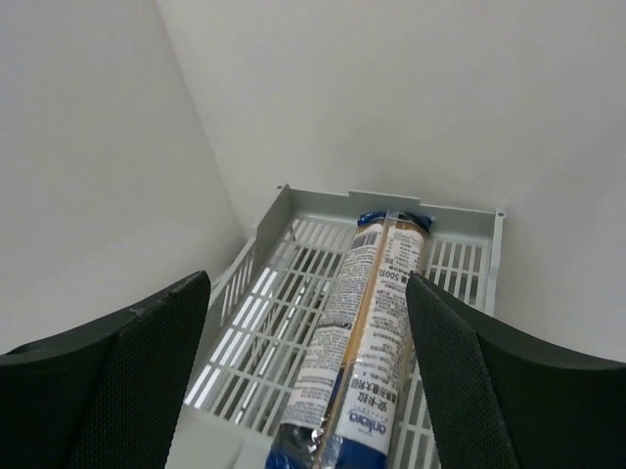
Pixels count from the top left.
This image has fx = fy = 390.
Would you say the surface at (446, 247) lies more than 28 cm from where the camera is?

Yes.

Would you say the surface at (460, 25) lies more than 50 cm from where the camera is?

No.

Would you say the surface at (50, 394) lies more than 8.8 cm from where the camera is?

No.

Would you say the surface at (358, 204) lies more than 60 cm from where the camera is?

No.

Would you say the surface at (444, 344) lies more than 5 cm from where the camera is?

Yes.

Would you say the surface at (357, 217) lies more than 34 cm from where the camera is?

Yes.

